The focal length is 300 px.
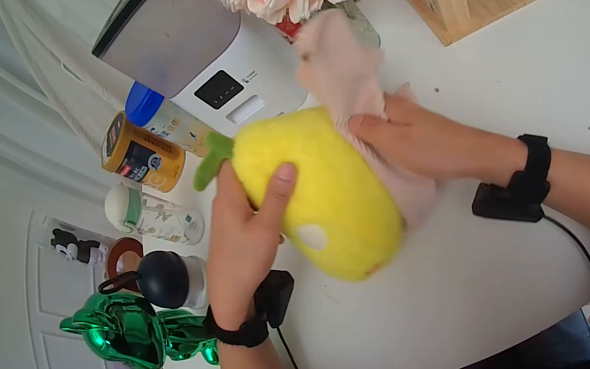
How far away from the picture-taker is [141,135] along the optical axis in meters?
0.558

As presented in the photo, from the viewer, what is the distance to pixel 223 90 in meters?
0.417

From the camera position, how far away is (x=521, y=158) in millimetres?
177

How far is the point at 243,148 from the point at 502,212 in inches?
9.47

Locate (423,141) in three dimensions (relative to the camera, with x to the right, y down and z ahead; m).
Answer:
(0.097, -0.032, 0.211)

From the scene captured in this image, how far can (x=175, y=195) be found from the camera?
2.156 ft

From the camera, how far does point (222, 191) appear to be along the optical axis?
0.261 metres

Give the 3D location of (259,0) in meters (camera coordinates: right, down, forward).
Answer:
(-0.053, -0.211, 0.305)

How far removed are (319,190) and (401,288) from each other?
0.165 meters

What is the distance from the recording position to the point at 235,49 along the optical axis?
0.368 m

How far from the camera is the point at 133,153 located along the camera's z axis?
21.51 inches

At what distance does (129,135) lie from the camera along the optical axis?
20.84 inches

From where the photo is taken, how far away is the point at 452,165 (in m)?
0.206

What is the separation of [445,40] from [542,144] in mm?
254

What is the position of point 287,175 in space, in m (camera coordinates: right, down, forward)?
(-0.006, -0.007, 0.252)

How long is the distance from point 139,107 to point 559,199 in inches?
22.52

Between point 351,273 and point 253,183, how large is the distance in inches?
4.91

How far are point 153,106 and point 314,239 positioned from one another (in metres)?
0.366
